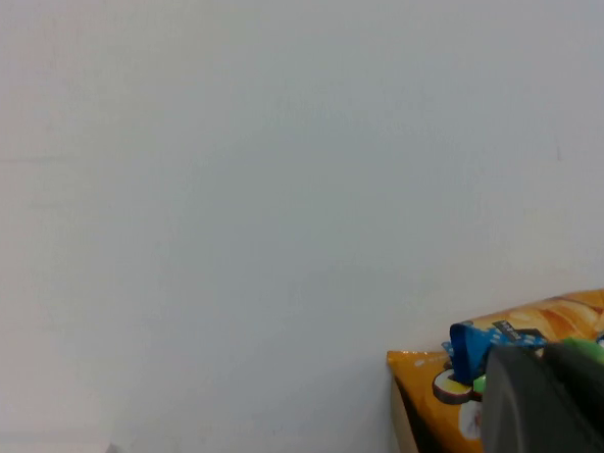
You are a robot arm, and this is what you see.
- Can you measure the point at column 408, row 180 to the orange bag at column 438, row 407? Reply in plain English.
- I'd say 20.7 cm.
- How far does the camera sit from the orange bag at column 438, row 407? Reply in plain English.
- I'd say 54.9 cm.
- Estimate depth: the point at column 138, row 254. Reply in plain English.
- The camera is 59.8 cm from the point at column 138, row 254.
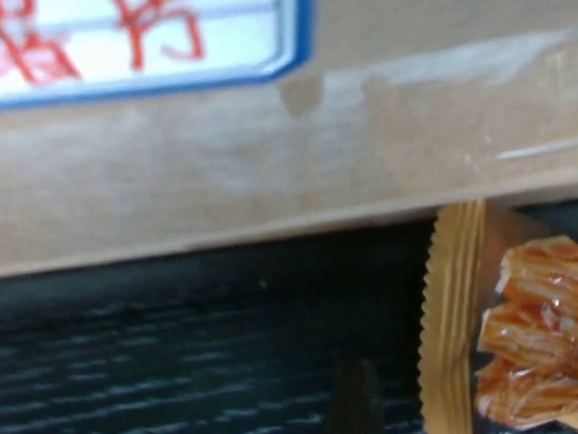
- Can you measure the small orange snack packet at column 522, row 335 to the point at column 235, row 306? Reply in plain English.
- I'd say 7.0 cm.
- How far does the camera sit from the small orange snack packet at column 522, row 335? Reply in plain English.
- I'd say 14.2 cm.
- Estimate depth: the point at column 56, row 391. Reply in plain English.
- The camera is 16.9 cm from the point at column 56, row 391.
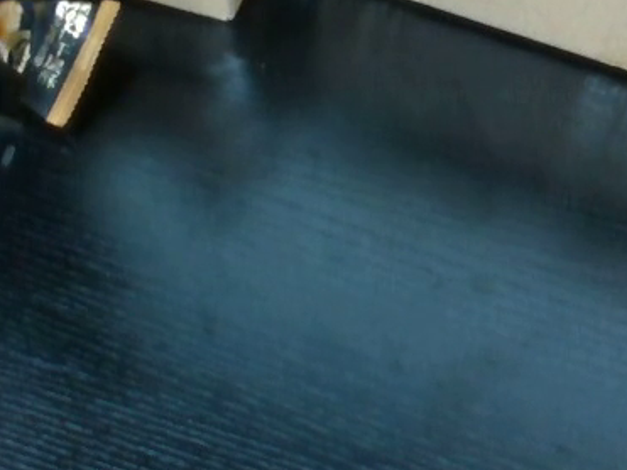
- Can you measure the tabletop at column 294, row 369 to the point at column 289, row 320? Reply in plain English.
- I'd say 2.0 cm.
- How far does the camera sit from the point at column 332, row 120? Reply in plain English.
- I'd say 42.8 cm.
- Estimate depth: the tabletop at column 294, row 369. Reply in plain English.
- The camera is 38.4 cm from the tabletop at column 294, row 369.
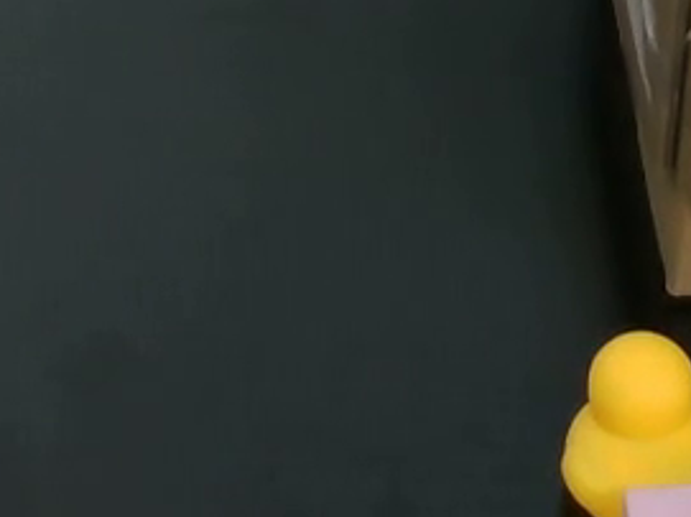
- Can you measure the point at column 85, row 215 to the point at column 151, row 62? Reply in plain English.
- I'd say 8.7 cm.
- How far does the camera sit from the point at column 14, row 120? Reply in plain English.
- I'd say 56.1 cm.
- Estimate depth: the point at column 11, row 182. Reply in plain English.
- The camera is 53.5 cm from the point at column 11, row 182.
